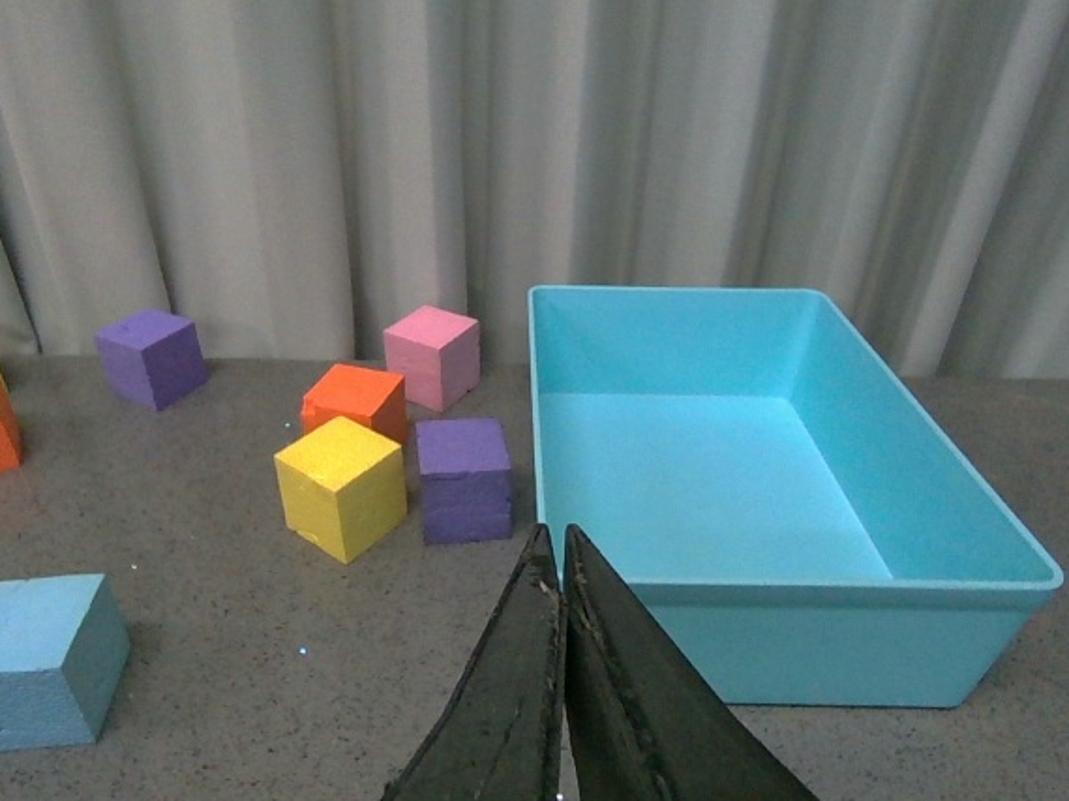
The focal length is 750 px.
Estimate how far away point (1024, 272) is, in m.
0.679
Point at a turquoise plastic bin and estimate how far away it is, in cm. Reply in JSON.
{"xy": [809, 537], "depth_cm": 49.9}
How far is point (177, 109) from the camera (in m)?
0.622
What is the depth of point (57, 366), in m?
0.706
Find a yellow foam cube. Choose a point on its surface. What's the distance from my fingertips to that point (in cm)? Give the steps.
Where the fingertips would meet: pixel (534, 544), depth: about 10.0 cm
Yellow foam cube: pixel (344, 488), depth: about 45.4 cm
Forward = object depth - fingertip depth = 45.4 - 10.0 = 35.4 cm
Right of the fingertips: about -8.8 cm
Down from the fingertips: about 4.5 cm
Straight-line distance = sqrt(forward^2 + right^2 + down^2) = sqrt(35.4^2 + (-8.8)^2 + 4.5^2) = 36.8 cm
